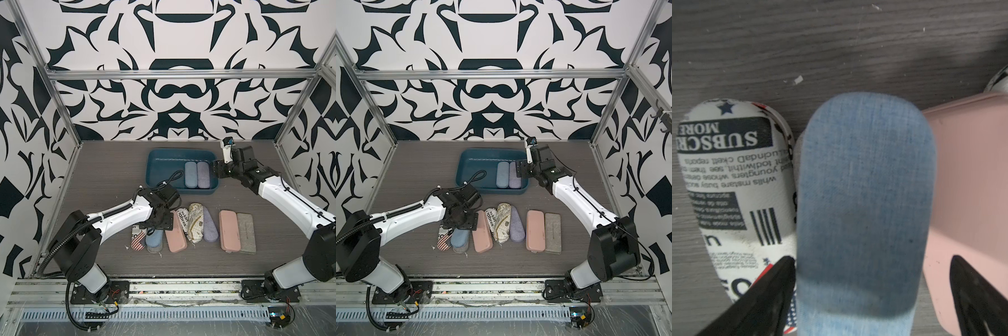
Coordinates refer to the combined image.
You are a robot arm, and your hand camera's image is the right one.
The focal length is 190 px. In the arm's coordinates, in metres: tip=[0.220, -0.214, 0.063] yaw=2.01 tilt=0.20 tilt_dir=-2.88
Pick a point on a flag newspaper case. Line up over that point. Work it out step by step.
Flag newspaper case: at (730, 180)
Spot straight below the gripper: (867, 268)
Offset right in the picture ≈ -0.074 m
Offset up in the picture ≈ 0.038 m
Picture right, in the arm's axes = (cos(yaw), sin(yaw)) = (cos(2.01), sin(2.01)) = (-0.425, 0.905)
Picture up, in the arm's axes = (-sin(yaw), cos(yaw)) = (-0.905, -0.425)
Move = offset right × picture right + offset up × picture up = -0.074 × (-0.425, 0.905) + 0.038 × (-0.905, -0.425) = (-0.003, -0.083) m
Target = tip + move = (0.220, -0.214) + (-0.003, -0.083) = (0.217, -0.297) m
Distance to move = √((-0.003)² + (-0.083)²) = 0.083 m
Already lined up (within 0.02 m)? 0.083 ≥ 0.02, so no
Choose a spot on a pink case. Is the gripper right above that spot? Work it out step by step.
Pink case: at (983, 189)
Spot straight below the gripper: (867, 268)
Offset right in the picture ≈ 0.055 m
Offset up in the picture ≈ 0.038 m
Picture right, in the arm's axes = (cos(yaw), sin(yaw)) = (cos(2.01), sin(2.01)) = (-0.425, 0.905)
Picture up, in the arm's axes = (-sin(yaw), cos(yaw)) = (-0.905, -0.425)
Move = offset right × picture right + offset up × picture up = 0.055 × (-0.425, 0.905) + 0.038 × (-0.905, -0.425) = (-0.058, 0.034) m
Target = tip + move = (0.220, -0.214) + (-0.058, 0.034) = (0.162, -0.180) m
Distance to move = √((-0.058)² + 0.034²) = 0.067 m
Lined up (within 0.02 m)? 0.067 ≥ 0.02, so no
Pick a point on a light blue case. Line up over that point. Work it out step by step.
Light blue case: at (864, 189)
Spot straight below the gripper: (867, 268)
Offset right in the picture ≈ -0.002 m
Offset up in the picture ≈ 0.046 m
Picture right, in the arm's axes = (cos(yaw), sin(yaw)) = (cos(2.01), sin(2.01)) = (-0.425, 0.905)
Picture up, in the arm's axes = (-sin(yaw), cos(yaw)) = (-0.905, -0.425)
Move = offset right × picture right + offset up × picture up = -0.002 × (-0.425, 0.905) + 0.046 × (-0.905, -0.425) = (-0.041, -0.021) m
Target = tip + move = (0.220, -0.214) + (-0.041, -0.021) = (0.179, -0.235) m
Distance to move = √((-0.041)² + (-0.021)²) = 0.046 m
Already lined up (within 0.02 m)? 0.046 ≥ 0.02, so no
